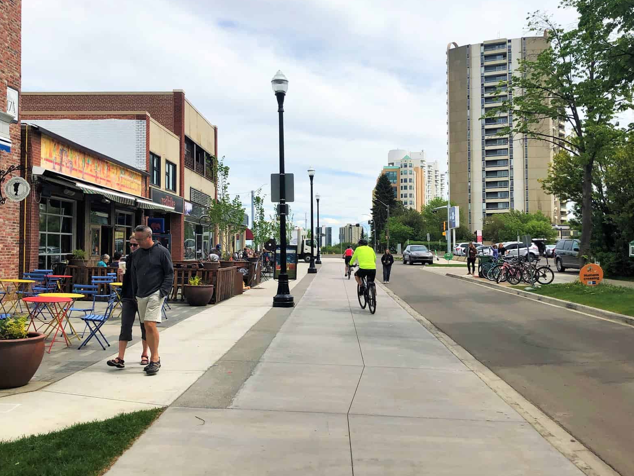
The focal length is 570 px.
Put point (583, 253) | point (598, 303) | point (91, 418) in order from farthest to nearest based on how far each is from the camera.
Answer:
point (583, 253) → point (598, 303) → point (91, 418)

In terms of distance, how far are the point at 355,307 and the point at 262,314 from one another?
315 cm

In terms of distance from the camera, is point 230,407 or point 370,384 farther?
point 370,384

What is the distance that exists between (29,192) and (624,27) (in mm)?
14761

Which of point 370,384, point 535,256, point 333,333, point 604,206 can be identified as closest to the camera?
point 370,384

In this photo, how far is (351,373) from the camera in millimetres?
7301

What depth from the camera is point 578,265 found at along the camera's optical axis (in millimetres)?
29239

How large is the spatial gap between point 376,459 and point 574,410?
2.71 m

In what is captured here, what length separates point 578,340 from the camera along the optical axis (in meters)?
10.1

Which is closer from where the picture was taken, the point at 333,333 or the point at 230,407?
the point at 230,407

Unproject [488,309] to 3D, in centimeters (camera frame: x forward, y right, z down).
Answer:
(1514, 459, 190)

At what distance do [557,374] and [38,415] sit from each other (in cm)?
614

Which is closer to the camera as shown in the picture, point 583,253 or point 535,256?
point 583,253

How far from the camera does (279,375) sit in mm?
7018

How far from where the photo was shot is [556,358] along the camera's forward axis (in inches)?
337

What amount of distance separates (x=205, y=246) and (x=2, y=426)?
3597 centimetres

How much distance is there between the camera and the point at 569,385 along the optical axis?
22.7 ft

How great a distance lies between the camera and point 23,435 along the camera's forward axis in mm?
4584

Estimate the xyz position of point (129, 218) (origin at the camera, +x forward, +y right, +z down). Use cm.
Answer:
(2618, -855, -91)

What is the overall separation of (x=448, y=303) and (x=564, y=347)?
23.9 feet

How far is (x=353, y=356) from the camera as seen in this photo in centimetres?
844

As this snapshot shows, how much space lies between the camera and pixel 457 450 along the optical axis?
178 inches

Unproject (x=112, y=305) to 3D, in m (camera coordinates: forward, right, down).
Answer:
(10.06, -3.57, 1.17)
